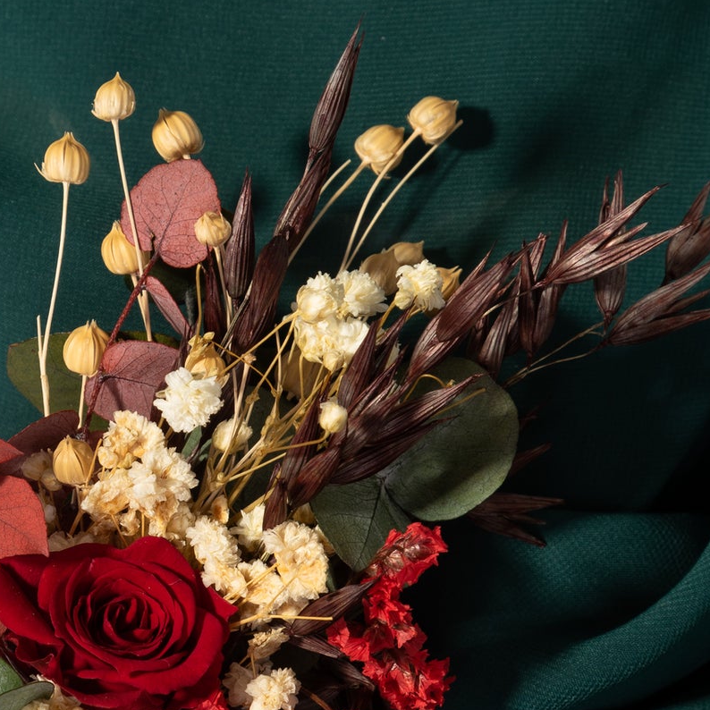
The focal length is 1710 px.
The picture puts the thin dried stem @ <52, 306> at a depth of 269 millimeters.
